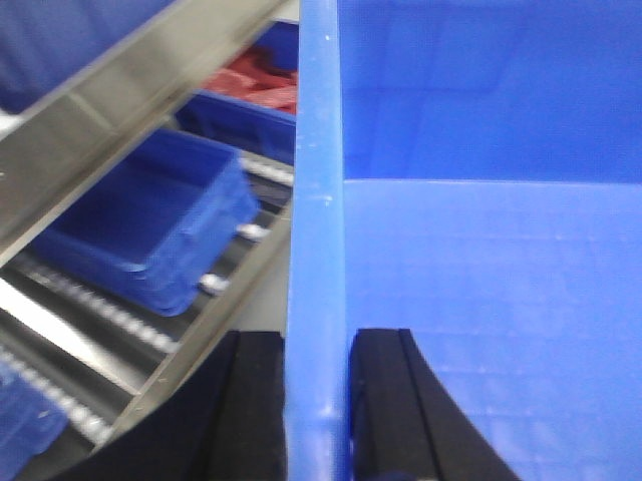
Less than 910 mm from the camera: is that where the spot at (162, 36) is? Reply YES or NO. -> YES
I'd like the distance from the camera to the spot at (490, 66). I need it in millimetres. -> around 277 mm
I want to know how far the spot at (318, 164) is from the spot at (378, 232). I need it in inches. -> around 8 in
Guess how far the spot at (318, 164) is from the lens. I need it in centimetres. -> around 14 cm
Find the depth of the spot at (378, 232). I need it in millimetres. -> around 333 mm
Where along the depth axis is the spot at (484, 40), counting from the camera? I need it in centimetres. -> around 27 cm
